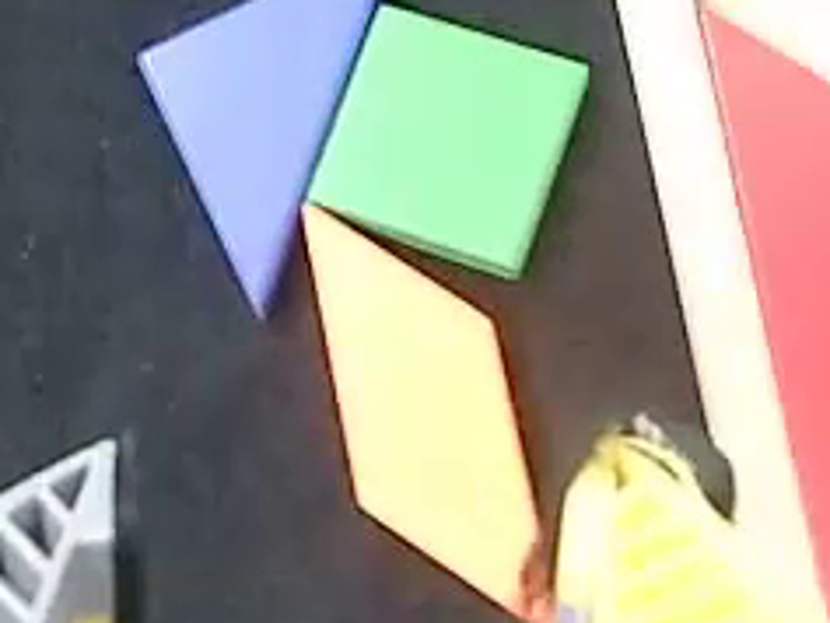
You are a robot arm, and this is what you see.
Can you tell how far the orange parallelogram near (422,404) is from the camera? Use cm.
23.7
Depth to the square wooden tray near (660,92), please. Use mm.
245
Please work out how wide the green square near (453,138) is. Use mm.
34
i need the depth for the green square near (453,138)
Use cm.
24.5
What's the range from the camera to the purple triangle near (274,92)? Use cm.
25.3
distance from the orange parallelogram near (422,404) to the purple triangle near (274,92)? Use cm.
5.5
